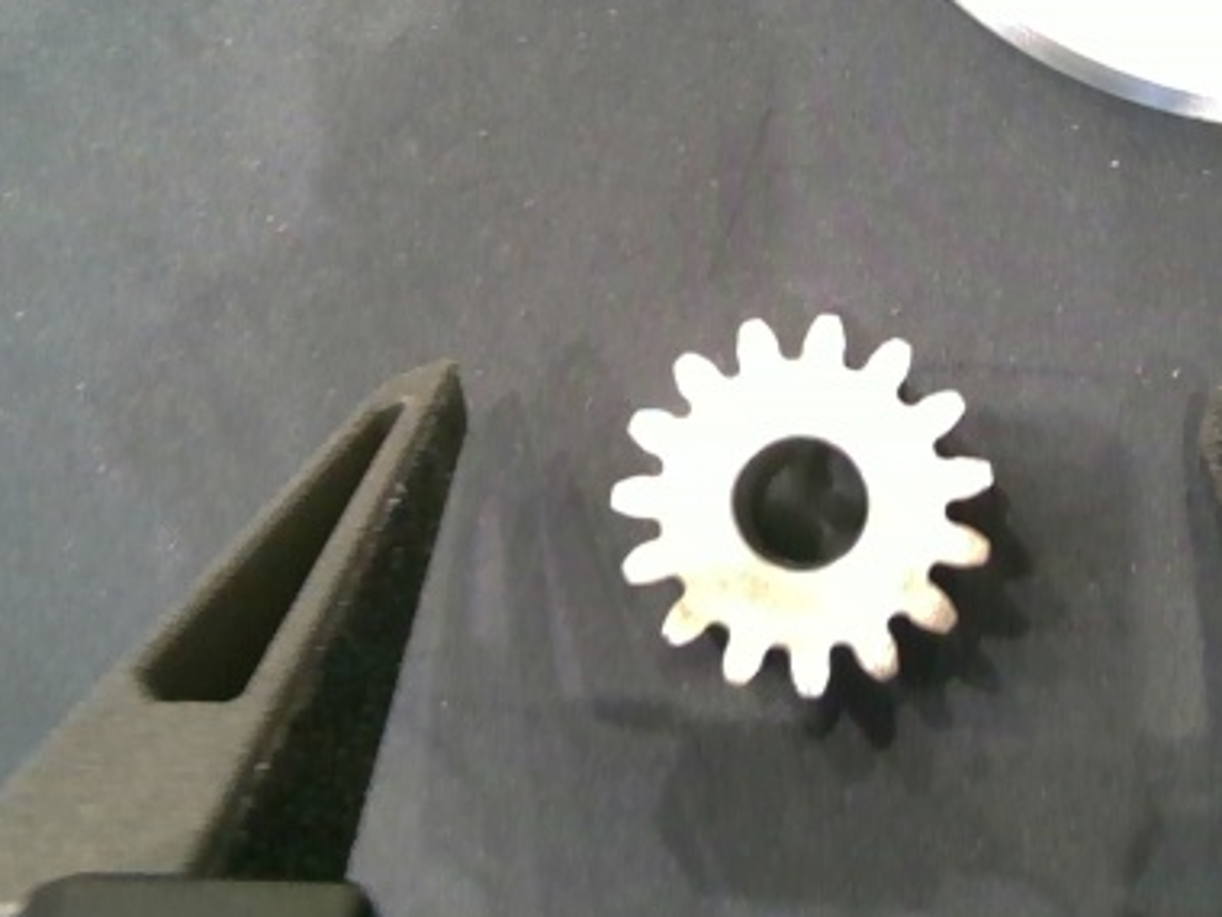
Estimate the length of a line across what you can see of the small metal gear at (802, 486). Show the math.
True span ≈ 3.8 cm
Endpoints: (794, 676), (809, 332)
Apparent span = √((809 − 794)² + (676 − 332)²) = 344 px
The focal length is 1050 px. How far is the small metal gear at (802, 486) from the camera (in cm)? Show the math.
Depth = focal length × true span ÷ apparent span = 1050 × 3.8 ÷ 344 = 11.6 cm
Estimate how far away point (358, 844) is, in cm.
14.2
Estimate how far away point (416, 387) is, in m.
0.119
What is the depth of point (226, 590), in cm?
8.7
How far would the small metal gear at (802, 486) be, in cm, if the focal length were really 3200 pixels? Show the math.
Depth = focal length × true span ÷ apparent span = 3200 × 3.8 ÷ 344 = 35.3 cm
